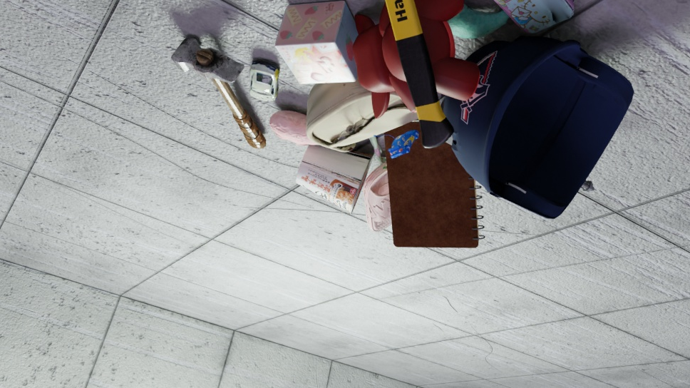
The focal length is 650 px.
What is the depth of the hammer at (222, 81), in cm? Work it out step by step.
Opposite edges: (176, 48), (265, 146)
Actual span parallel to the image plane: about 23.3 cm
Span in the image = sqrt((265 - 176)^2 + (146 - 48)^2) = 132 px
Distance = focal length * actual span / span in the image = 650 * 23.3 / 132 = 114.7 cm
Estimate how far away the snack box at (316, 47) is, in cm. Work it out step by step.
Opposite edges: (316, 2), (316, 84)
Actual span parallel to the image plane: about 11.9 cm
Span in the image = 84 - 2 = 82 px
Distance = focal length * actual span / span in the image = 650 * 11.9 / 82 = 94.3 cm
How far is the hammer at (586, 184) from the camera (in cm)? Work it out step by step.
Opposite edges: (442, 105), (595, 189)
Actual span parallel to the image plane: about 28.4 cm
Span in the image = sqrt((595 - 442)^2 + (189 - 105)^2) = 175 px
Distance = focal length * actual span / span in the image = 650 * 28.4 / 175 = 105.5 cm
